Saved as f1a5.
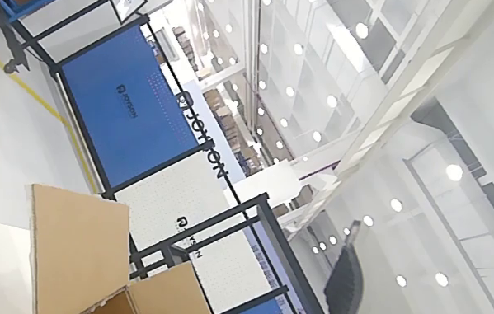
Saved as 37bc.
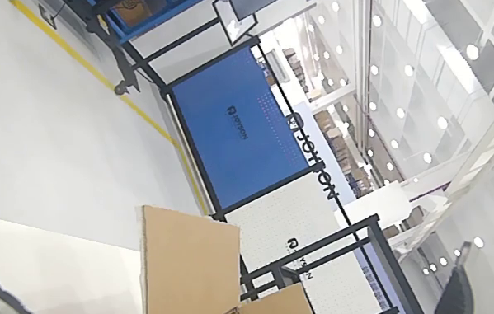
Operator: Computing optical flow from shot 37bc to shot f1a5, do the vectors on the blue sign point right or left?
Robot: left
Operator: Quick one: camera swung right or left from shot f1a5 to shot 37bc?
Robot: left
